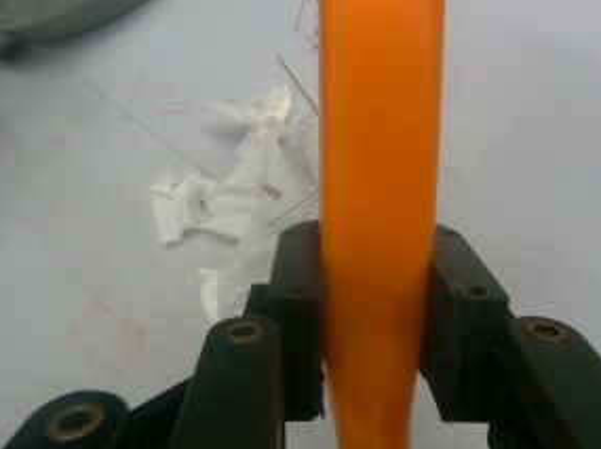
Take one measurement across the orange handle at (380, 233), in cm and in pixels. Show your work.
True size ≈ 2.0 cm
Opposite edges: (323, 233), (431, 233)
Size in pixels = 431 - 323 = 108 px
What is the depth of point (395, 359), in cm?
9.0
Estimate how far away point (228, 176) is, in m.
0.261
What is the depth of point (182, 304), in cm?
23.7
